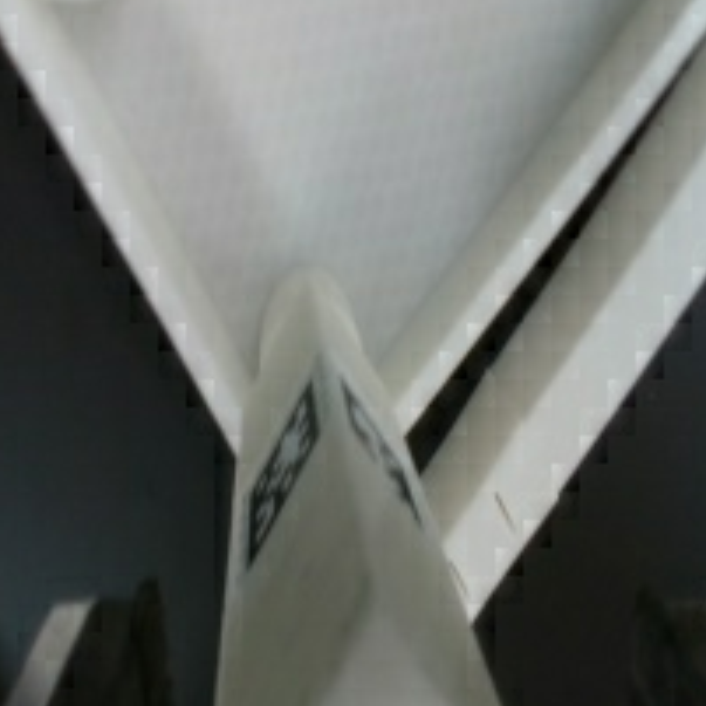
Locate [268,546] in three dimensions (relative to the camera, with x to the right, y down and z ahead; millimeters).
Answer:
(-14, 19, 96)

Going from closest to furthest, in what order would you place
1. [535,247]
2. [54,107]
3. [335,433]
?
[335,433], [54,107], [535,247]

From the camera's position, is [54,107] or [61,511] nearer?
[54,107]

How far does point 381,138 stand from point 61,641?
0.134 metres

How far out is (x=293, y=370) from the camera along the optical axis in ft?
0.373

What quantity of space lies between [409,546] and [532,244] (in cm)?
10.7

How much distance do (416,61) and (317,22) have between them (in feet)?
0.107

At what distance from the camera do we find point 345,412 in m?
0.102

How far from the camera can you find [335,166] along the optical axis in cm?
18.3

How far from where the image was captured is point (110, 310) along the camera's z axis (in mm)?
184

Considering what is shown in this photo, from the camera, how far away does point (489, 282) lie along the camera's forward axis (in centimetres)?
17.4

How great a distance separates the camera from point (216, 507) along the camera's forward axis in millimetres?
201

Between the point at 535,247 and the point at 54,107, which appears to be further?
the point at 535,247

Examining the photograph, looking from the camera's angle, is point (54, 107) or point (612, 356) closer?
point (54, 107)

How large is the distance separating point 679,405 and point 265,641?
0.658ft

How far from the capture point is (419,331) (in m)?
0.190

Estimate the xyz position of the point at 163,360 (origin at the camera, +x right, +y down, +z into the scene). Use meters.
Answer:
(-0.064, 0.001, 0.189)

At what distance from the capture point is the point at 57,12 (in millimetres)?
162

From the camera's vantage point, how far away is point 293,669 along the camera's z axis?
0.229 ft

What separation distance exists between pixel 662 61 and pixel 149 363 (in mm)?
176

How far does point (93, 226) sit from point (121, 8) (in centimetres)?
4.0

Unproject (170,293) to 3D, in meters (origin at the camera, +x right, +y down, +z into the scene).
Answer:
(-0.051, -0.009, 0.157)

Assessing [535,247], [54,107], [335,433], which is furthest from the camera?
[535,247]
